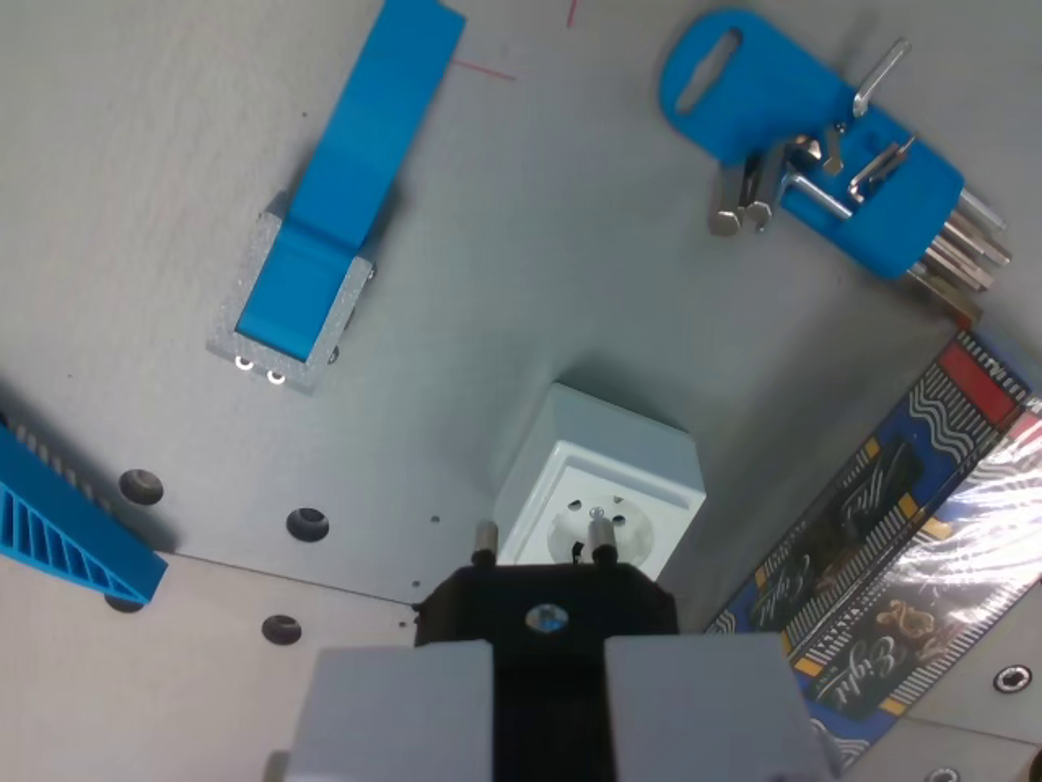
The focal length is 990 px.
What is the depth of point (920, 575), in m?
0.36
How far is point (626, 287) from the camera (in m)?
0.37
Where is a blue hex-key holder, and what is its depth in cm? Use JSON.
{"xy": [920, 227], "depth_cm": 34.3}
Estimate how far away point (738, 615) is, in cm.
42.8
